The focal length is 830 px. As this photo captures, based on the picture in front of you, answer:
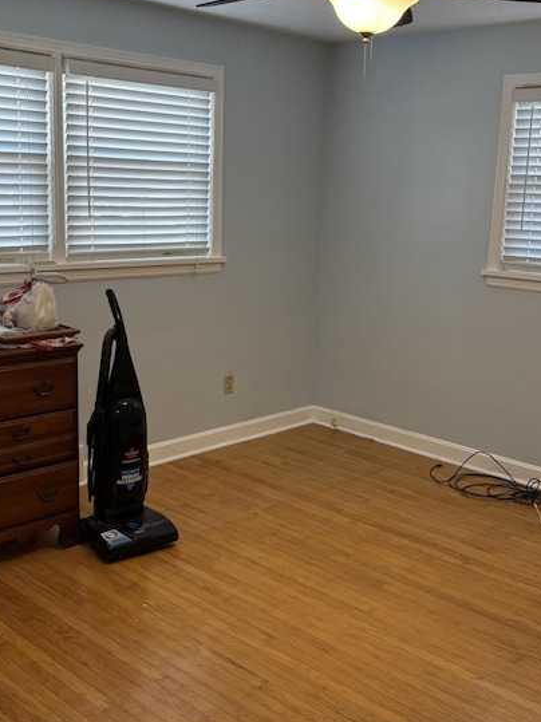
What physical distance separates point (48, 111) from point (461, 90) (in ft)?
7.22

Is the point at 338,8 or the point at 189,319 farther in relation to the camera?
the point at 189,319

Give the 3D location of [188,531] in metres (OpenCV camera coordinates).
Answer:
(-0.38, 0.78, 3.80)

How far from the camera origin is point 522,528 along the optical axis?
394 centimetres

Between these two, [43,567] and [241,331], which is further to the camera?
[241,331]

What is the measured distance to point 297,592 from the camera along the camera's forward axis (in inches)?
129

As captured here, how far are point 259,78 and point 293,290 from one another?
1301mm

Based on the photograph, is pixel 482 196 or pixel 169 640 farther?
pixel 482 196

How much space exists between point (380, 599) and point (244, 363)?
2.14 meters

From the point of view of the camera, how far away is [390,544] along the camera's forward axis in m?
3.73

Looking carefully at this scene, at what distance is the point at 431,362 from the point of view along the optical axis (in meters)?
4.88

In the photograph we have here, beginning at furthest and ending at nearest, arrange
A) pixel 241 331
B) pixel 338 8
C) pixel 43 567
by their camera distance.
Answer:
pixel 241 331
pixel 43 567
pixel 338 8

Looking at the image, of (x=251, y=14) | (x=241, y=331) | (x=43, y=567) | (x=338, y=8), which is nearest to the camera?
(x=338, y=8)

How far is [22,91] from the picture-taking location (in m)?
3.80

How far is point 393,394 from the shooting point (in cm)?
511

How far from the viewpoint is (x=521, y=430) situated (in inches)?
178

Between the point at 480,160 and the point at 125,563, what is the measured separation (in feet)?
9.26

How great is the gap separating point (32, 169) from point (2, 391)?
3.90 feet

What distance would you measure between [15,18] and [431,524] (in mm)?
3011

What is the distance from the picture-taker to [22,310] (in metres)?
3.47

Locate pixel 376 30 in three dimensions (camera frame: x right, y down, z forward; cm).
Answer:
(33, -104, 259)

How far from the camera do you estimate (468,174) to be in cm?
457

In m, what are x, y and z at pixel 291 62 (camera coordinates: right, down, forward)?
(0.13, -1.79, 4.95)
